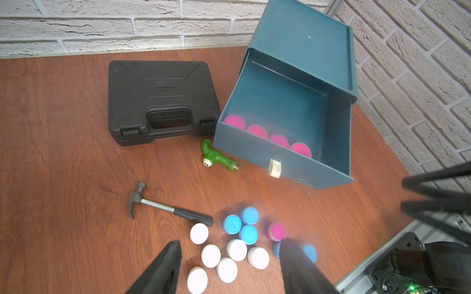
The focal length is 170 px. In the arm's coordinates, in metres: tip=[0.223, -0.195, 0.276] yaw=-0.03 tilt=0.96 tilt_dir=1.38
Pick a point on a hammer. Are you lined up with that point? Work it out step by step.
Hammer: pixel (168, 207)
Where the gripper would land if lowered vertically: (202, 243)
Gap right in the image ≈ -0.072 m
Gap up in the image ≈ 0.060 m
Image right, in the arm's axes = (cos(yaw), sin(yaw)) = (cos(-0.03), sin(-0.03)) = (1.000, -0.030)
Image up, in the arm's axes = (-sin(yaw), cos(yaw)) = (0.030, 1.000)
Move = gap right · image right + gap up · image up = -0.072 · (1.000, -0.030) + 0.060 · (0.030, 1.000) = (-0.070, 0.062) m
Goal = tip + move = (0.223, -0.195) + (-0.070, 0.062) = (0.153, -0.133) m
Length of the move = √((-0.070)² + 0.062²) = 0.094 m
Lined up (within 0.02 m)? 0.094 ≥ 0.02, so no
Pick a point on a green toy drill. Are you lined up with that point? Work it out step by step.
Green toy drill: pixel (216, 157)
Where the gripper would land if lowered vertically: (202, 243)
Gap right in the image ≈ 0.019 m
Gap up in the image ≈ 0.167 m
Image right, in the arm's axes = (cos(yaw), sin(yaw)) = (cos(-0.03), sin(-0.03)) = (1.000, -0.030)
Image up, in the arm's axes = (-sin(yaw), cos(yaw)) = (0.030, 1.000)
Move = gap right · image right + gap up · image up = 0.019 · (1.000, -0.030) + 0.167 · (0.030, 1.000) = (0.024, 0.166) m
Goal = tip + move = (0.223, -0.195) + (0.024, 0.166) = (0.247, -0.029) m
Length of the move = √(0.024² + 0.166²) = 0.168 m
Lined up (within 0.02 m)? 0.168 ≥ 0.02, so no
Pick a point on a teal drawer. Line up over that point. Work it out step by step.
Teal drawer: pixel (280, 102)
Where the gripper would land if lowered vertically: (202, 243)
Gap right in the image ≈ 0.120 m
Gap up in the image ≈ 0.224 m
Image right, in the arm's axes = (cos(yaw), sin(yaw)) = (cos(-0.03), sin(-0.03)) = (1.000, -0.030)
Image up, in the arm's axes = (-sin(yaw), cos(yaw)) = (0.030, 1.000)
Move = gap right · image right + gap up · image up = 0.120 · (1.000, -0.030) + 0.224 · (0.030, 1.000) = (0.127, 0.220) m
Goal = tip + move = (0.223, -0.195) + (0.127, 0.220) = (0.350, 0.025) m
Length of the move = √(0.127² + 0.220²) = 0.254 m
Lined up to begin with (within 0.02 m)? 0.254 ≥ 0.02, so no
